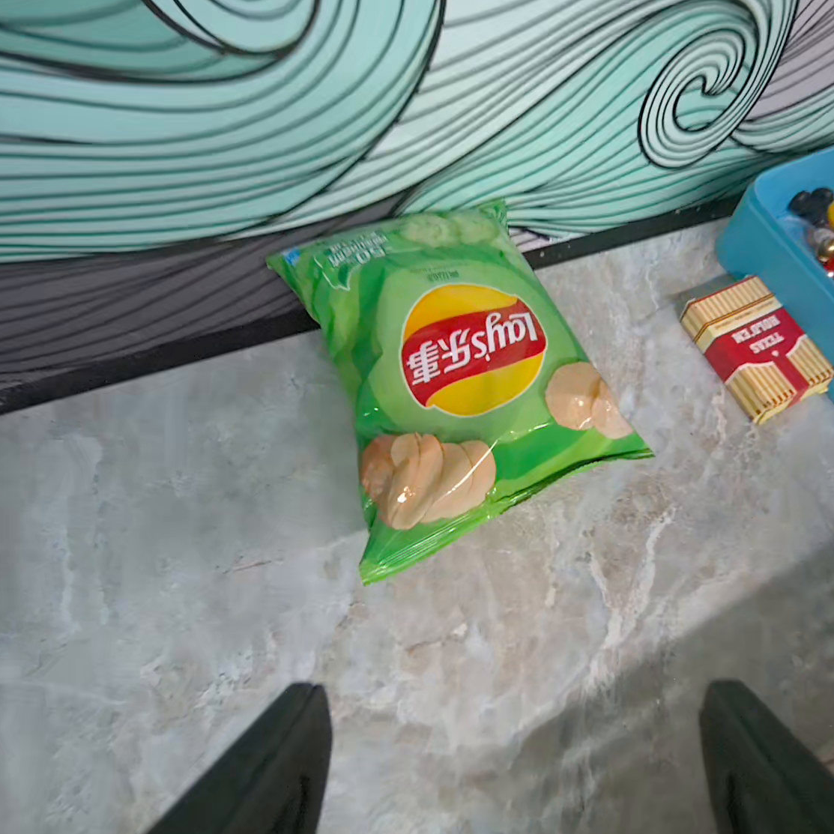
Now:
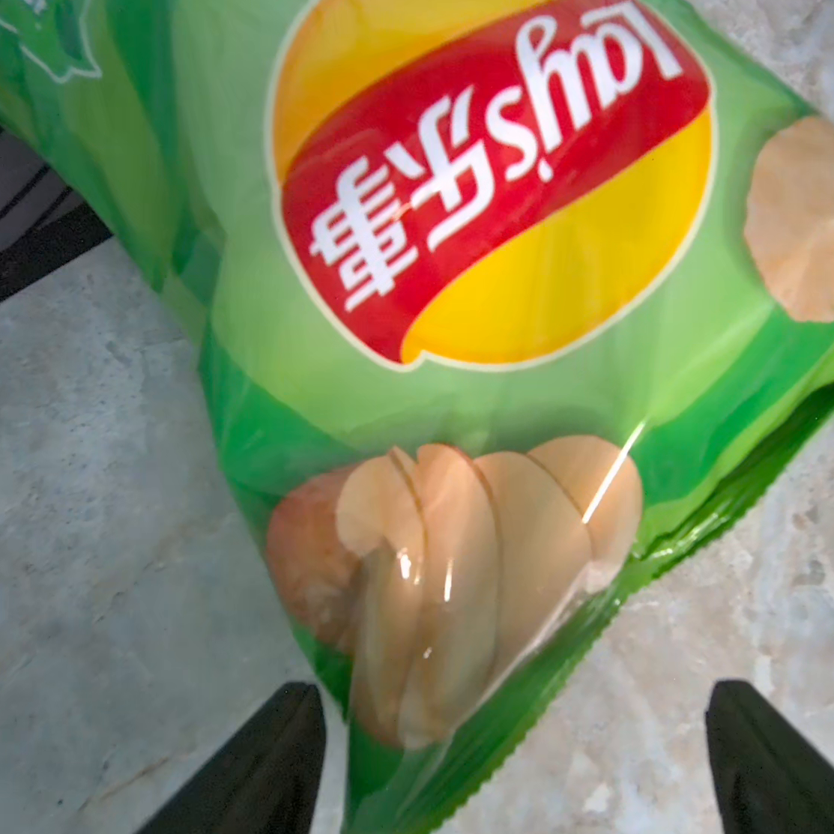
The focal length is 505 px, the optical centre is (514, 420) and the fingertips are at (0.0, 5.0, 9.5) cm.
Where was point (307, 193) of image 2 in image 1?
[410, 346]
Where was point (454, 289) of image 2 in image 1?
[449, 387]
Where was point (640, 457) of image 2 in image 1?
[495, 453]
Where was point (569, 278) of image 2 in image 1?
[486, 392]
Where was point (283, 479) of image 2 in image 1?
[376, 434]
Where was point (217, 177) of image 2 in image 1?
[384, 334]
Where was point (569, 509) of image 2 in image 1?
[468, 464]
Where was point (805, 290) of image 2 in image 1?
[565, 416]
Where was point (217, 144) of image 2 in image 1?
[386, 324]
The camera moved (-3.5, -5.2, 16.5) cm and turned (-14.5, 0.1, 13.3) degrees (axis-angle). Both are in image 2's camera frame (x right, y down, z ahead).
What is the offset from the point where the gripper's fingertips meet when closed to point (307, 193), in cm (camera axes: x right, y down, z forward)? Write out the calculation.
Match in image 1: (410, 346)
Lens distortion: small
Without the rotation = (410, 346) rotated by (14.5, -0.1, -13.3) degrees = (371, 237)
Parallax in x = 371 - 307 = 64 px
Pixels from centre = 371 - 514 = -143 px
Depth = (focal length × move right - pixels from centre × move ahead) / parallax = (505 × (-3.5) - (-143) × 16.5) / 64 = (-1767.5 - (-2359.5)) / 64 = 592 / 64 = 9.2 cm
Right of the camera ≈ -3.8 cm
Down from the camera ≈ -3.9 cm
From the fingertips = (right, down, depth) - fingertips = (-3.8, -3.9, 9.2) - (0.0, 5.0, 9.5) = (-3.8, -8.9, -0.3) cm
Between the fingers? no
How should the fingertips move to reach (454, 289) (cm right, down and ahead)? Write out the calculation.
Match in image 1: (449, 387)
Lens distortion: small, but non-square pixels can throw off triangulation
Depth ≈ 8.7 cm
Right of the camera ≈ -1.0 cm
Down from the camera ≈ -2.1 cm
From the fingertips = (right, down, depth) - fingertips = (-1.0, -2.1, 8.7) - (0.0, 5.0, 9.5) = (-1.0, -7.1, -0.8) cm
Between the fingers? no
